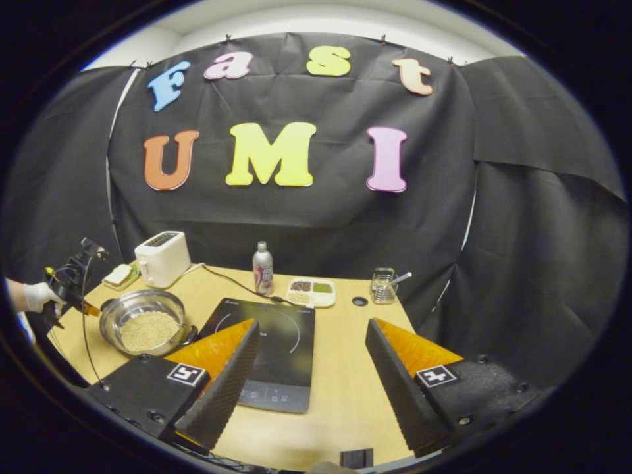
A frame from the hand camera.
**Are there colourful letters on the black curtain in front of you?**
Yes, there are.

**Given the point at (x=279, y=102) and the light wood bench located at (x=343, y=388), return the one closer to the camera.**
the light wood bench located at (x=343, y=388)

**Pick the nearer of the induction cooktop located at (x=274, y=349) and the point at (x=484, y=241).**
the induction cooktop located at (x=274, y=349)

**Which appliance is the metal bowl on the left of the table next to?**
The white toaster

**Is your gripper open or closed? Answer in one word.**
Open

